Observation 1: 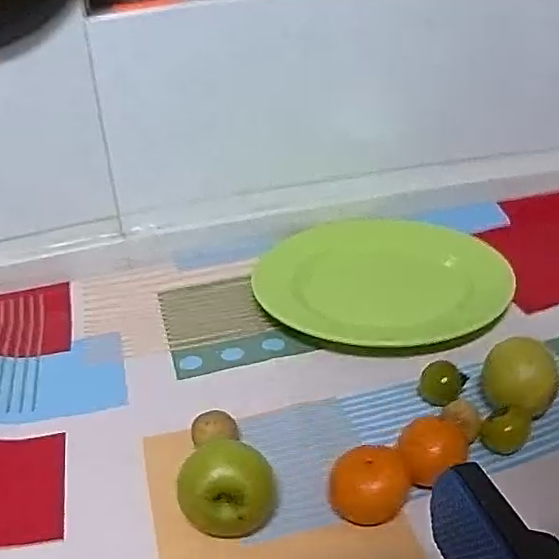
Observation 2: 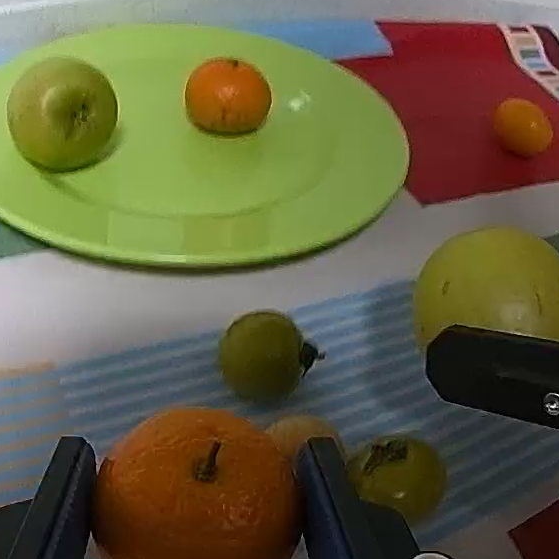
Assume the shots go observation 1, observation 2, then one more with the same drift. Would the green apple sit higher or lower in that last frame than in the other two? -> higher
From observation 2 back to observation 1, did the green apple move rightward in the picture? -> yes
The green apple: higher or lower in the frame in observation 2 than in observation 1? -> higher
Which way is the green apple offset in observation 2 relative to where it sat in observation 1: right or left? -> left
